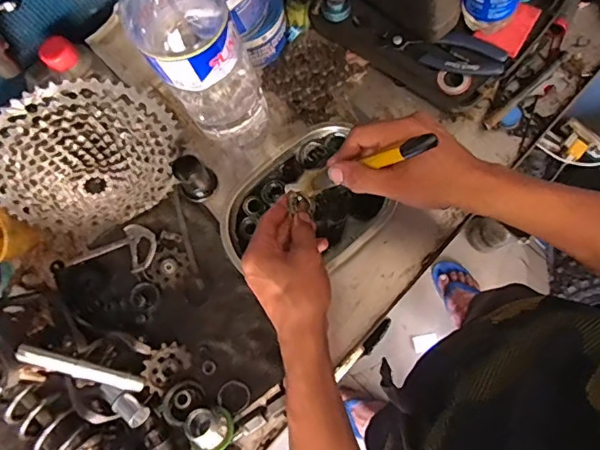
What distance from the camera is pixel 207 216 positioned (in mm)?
640

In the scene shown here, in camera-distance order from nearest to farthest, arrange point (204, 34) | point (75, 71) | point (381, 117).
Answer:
point (204, 34)
point (75, 71)
point (381, 117)

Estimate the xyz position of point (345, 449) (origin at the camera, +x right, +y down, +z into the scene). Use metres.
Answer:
(0.038, 0.178, 0.421)

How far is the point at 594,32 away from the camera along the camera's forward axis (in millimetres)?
622

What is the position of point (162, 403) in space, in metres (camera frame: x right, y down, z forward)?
(-0.146, 0.190, 0.582)

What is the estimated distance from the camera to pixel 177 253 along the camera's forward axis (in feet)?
2.07

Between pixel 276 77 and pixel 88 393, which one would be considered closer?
pixel 88 393

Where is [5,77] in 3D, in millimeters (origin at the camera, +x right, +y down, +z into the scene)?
(-277, -142, 494)

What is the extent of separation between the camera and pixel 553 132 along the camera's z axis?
115.1cm

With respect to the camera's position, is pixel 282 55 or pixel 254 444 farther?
pixel 282 55

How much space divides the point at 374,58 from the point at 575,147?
75.8cm

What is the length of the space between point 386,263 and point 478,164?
20.1 centimetres

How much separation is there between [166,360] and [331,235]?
0.753ft

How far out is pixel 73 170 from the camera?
53.4 cm

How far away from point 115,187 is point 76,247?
0.14 metres

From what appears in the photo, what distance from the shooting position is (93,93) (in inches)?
20.40

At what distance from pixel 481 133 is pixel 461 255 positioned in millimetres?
822

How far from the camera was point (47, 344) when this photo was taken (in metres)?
0.59

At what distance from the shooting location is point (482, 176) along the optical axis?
1.385ft

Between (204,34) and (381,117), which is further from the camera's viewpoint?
(381,117)

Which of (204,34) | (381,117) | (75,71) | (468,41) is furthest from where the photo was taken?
(381,117)

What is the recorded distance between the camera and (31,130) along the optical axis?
0.52m

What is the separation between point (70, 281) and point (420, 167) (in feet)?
1.43
